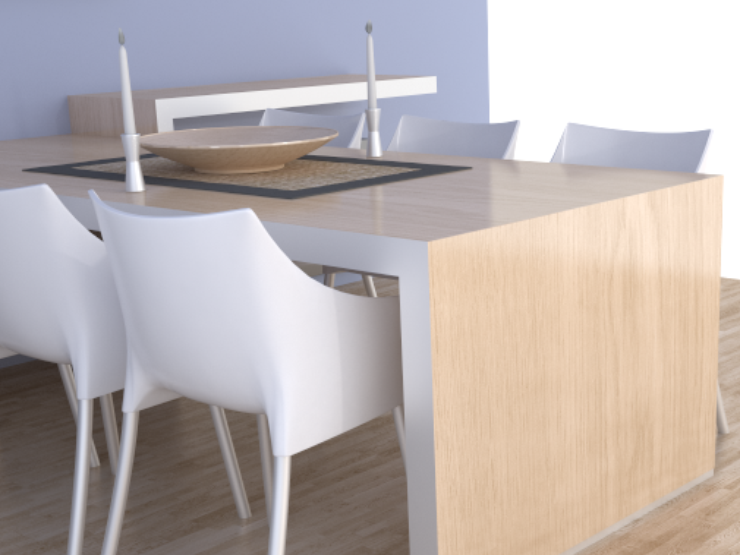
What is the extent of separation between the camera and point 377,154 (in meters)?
3.46

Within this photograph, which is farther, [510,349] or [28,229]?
[28,229]

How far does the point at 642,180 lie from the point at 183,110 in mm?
1786

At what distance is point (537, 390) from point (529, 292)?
197mm

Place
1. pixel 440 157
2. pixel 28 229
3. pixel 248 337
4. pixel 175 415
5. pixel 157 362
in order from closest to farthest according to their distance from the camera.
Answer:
pixel 248 337 < pixel 157 362 < pixel 28 229 < pixel 440 157 < pixel 175 415

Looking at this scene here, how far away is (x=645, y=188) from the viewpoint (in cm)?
272

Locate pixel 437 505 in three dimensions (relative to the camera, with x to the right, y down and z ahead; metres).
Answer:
(0.12, 0.41, 2.28)

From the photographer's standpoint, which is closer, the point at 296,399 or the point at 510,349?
the point at 296,399

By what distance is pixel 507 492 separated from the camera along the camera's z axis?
2431 mm

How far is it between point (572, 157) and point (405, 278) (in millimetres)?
1334

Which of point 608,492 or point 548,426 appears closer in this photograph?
point 548,426

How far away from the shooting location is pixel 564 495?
8.44 ft

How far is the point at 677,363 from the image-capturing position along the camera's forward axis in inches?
112

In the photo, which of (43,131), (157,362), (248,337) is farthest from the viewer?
(43,131)

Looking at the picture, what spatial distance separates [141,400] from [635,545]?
3.44 feet

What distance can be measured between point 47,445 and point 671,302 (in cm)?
171

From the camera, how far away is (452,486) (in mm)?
2307

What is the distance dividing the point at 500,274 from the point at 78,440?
3.01 feet

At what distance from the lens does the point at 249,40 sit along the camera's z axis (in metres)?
4.91

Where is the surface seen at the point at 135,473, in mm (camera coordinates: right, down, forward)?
(-578, 487, 3247)

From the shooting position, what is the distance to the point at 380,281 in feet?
17.8

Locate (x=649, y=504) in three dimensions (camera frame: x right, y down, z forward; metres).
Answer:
(0.62, 0.50, 2.83)

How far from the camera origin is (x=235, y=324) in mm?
2202
